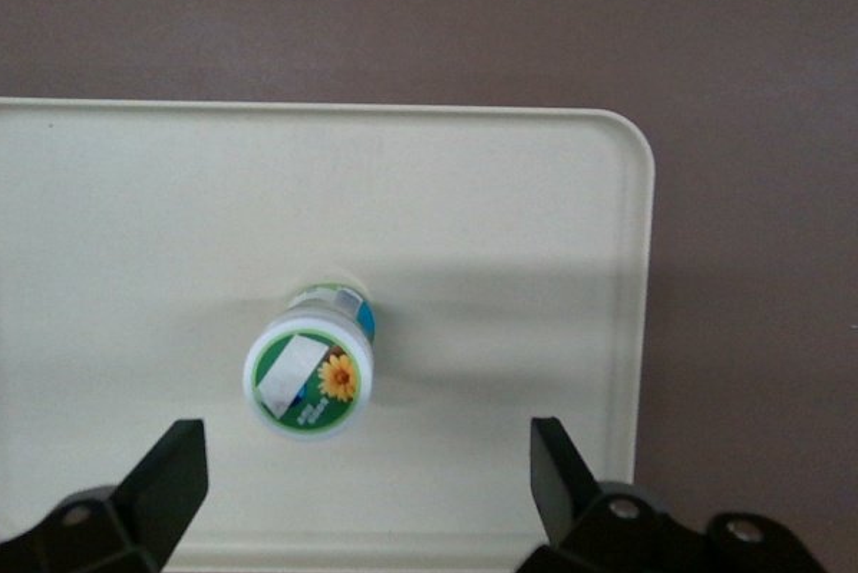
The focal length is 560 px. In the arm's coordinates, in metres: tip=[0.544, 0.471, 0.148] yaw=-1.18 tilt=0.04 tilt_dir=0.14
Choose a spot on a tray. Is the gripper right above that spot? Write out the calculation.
Tray: pixel (112, 203)
Spot straight below the gripper: (387, 300)
Gap right in the image ≈ -0.151 m
Gap up in the image ≈ 0.059 m
Image right, in the arm's axes = (cos(yaw), sin(yaw)) = (cos(-1.18), sin(-1.18)) = (0.381, -0.925)
Image up, in the arm's axes = (-sin(yaw), cos(yaw)) = (0.925, 0.381)
Move = gap right * image right + gap up * image up = -0.151 * (0.381, -0.925) + 0.059 * (0.925, 0.381) = (-0.003, 0.162) m
Goal = tip + move = (0.544, 0.471) + (-0.003, 0.162) = (0.541, 0.633) m
Distance to move = sqrt((-0.003)^2 + 0.162^2) = 0.162 m
Lined up (within 0.02 m)? 0.162 >= 0.02, so no
